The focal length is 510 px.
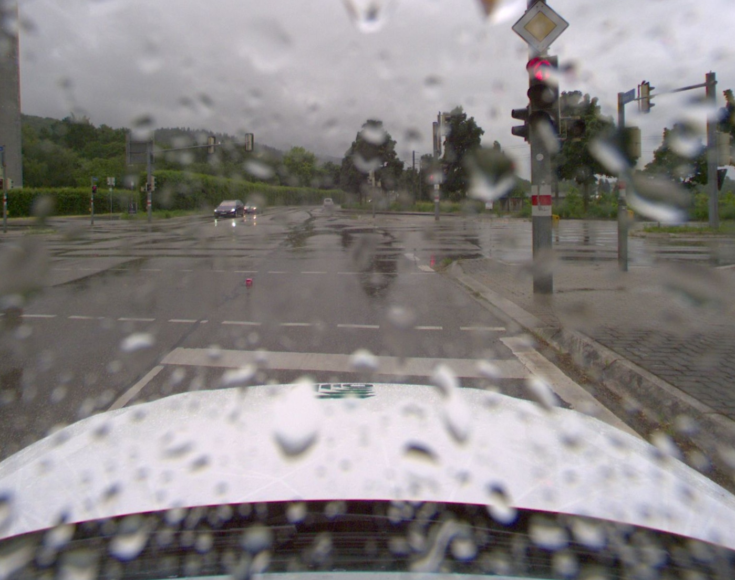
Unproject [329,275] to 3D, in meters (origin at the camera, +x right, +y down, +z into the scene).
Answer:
(-0.74, -0.29, 9.64)

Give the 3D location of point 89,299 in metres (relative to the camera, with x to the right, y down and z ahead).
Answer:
(-4.17, 0.14, 7.43)

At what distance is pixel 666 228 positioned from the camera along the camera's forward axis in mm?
18372

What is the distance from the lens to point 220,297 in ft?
24.8

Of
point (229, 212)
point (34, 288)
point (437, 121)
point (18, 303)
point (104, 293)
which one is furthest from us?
point (229, 212)

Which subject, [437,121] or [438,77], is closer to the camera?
[438,77]

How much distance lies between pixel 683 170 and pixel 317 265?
5333cm

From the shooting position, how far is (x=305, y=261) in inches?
454

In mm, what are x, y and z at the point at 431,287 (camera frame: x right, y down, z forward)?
(978, -68, 8347)

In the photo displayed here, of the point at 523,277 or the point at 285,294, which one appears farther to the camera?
the point at 523,277

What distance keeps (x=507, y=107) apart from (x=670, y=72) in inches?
87.2

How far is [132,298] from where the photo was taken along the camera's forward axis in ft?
24.6

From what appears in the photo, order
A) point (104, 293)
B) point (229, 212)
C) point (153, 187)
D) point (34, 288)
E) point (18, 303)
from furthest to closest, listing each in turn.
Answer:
point (229, 212)
point (153, 187)
point (34, 288)
point (104, 293)
point (18, 303)

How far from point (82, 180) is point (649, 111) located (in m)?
73.9

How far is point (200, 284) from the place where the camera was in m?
8.63

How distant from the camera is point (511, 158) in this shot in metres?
7.67

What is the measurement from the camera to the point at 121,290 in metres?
8.19

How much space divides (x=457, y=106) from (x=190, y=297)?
4080 cm

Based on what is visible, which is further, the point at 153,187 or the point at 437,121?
the point at 153,187

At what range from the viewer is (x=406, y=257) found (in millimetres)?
12366

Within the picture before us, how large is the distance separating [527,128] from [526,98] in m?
0.47

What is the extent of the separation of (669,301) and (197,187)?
48.9 meters

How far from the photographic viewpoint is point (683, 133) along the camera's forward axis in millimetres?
50407
